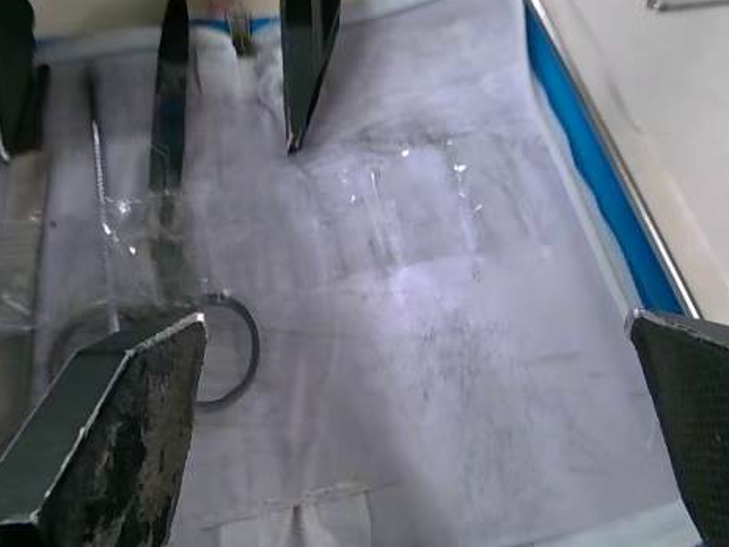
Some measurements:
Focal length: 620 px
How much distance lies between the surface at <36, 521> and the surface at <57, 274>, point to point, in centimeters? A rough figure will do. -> 11 centimeters
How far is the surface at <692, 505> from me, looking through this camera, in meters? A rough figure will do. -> 0.08 meters
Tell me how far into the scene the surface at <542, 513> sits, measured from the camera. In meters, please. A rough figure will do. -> 0.13 meters
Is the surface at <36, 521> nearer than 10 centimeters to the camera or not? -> Yes
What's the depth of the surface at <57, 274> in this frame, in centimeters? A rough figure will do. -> 15 centimeters
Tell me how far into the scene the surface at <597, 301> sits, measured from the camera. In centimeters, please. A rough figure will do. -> 15 centimeters
